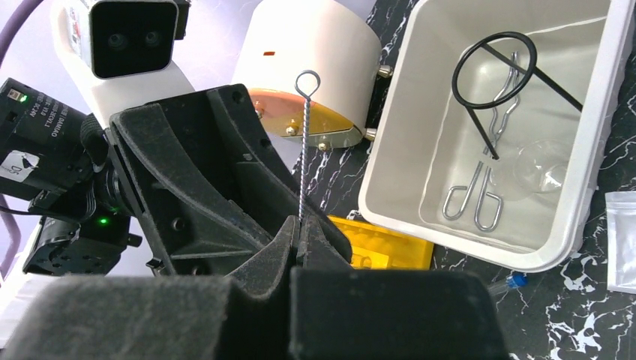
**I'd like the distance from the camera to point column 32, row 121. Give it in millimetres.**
approximately 184 mm

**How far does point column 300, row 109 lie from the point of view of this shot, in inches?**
approximately 19.3 in

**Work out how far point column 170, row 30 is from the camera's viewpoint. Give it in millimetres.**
approximately 169 mm

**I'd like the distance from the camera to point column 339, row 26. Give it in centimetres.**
approximately 48.9 cm

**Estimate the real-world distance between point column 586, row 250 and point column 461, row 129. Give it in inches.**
approximately 8.3 in

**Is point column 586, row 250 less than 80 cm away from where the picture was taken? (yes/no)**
yes

